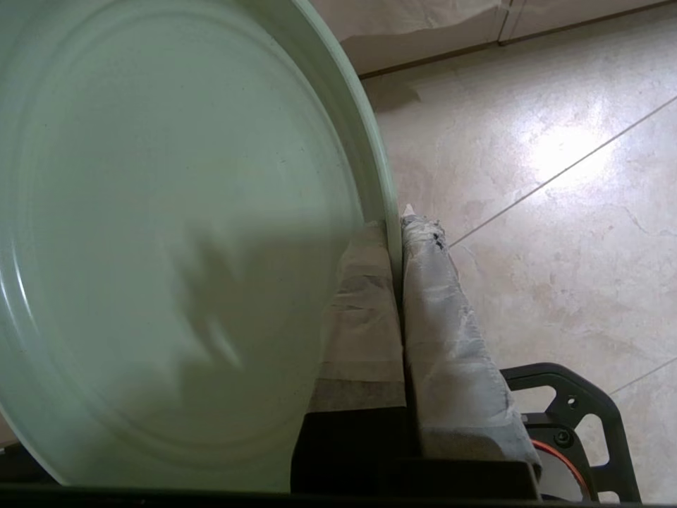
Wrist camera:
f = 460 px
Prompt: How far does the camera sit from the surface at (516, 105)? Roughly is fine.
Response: Around 68cm.

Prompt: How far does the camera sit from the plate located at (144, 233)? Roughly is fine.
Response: Around 18cm.

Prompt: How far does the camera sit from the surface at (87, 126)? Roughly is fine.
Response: Around 17cm.

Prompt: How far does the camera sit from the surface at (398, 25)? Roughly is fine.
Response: Around 48cm.

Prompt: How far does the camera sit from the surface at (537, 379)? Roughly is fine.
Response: Around 30cm.

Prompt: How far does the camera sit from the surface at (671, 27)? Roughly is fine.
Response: Around 63cm.

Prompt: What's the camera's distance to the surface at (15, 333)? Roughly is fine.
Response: Around 18cm.

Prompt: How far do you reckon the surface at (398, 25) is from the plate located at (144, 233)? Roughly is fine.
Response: Around 41cm.

